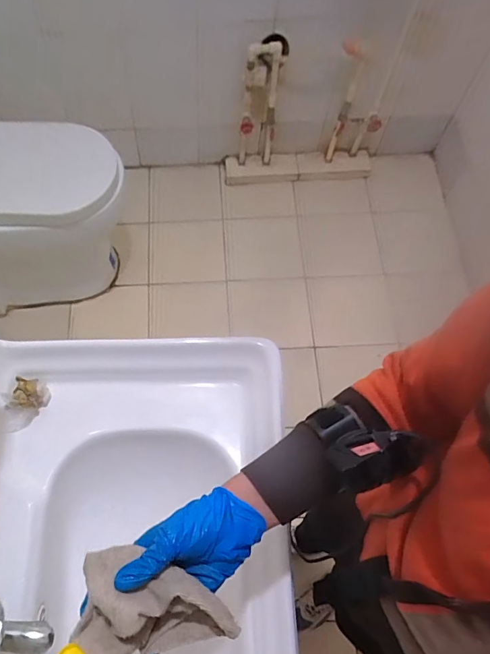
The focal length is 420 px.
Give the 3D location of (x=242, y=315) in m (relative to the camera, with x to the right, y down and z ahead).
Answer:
(-0.023, -0.027, 2.030)

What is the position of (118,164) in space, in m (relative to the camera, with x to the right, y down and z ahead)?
(-0.434, -0.513, 1.538)

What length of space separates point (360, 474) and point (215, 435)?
0.36m

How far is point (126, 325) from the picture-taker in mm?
1926

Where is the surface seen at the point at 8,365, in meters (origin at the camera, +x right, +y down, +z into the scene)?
(-0.378, 0.061, 0.639)

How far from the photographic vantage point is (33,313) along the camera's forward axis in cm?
172.3

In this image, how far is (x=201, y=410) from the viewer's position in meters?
0.68

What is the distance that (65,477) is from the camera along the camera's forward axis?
1.983 ft

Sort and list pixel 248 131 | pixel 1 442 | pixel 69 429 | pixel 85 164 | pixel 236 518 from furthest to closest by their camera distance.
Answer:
pixel 248 131 → pixel 85 164 → pixel 69 429 → pixel 1 442 → pixel 236 518

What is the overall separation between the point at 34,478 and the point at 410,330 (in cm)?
190.5

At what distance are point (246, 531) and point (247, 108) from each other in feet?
6.17

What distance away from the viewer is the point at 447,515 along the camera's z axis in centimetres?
30.1

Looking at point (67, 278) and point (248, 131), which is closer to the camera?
point (67, 278)

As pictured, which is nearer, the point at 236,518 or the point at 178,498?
the point at 236,518

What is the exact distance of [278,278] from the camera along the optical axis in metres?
1.99

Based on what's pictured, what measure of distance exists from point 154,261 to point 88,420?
1.32 metres

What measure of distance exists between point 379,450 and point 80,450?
1.524ft

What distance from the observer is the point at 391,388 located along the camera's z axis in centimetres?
41.4

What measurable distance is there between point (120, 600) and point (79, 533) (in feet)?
1.21

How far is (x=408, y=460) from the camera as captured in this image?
1.176 feet

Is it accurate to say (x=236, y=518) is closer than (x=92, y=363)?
Yes

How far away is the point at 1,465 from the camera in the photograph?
0.57 m

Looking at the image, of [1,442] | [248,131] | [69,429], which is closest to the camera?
[1,442]
